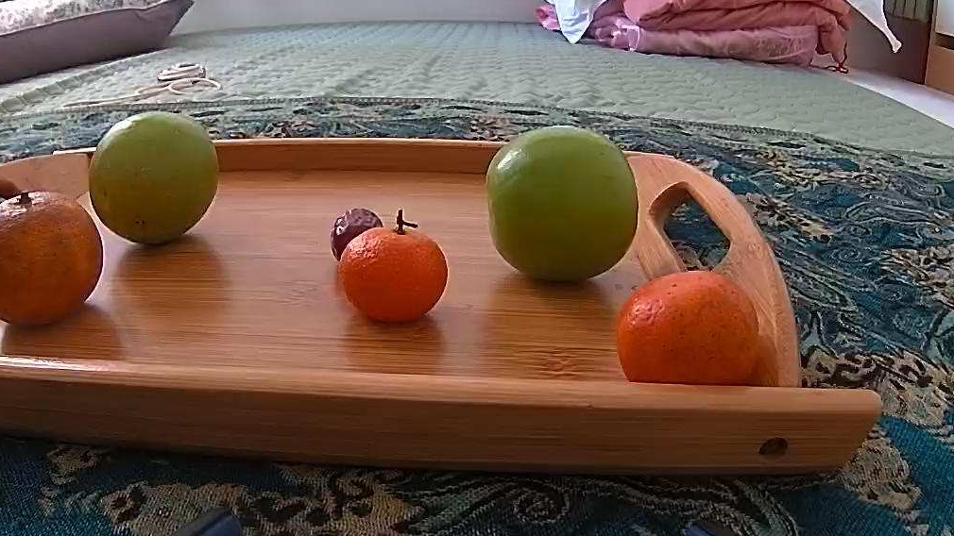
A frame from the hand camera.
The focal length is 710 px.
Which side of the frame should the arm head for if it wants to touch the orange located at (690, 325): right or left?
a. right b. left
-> a. right
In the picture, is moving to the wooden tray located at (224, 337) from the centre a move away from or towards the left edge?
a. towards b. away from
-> a. towards
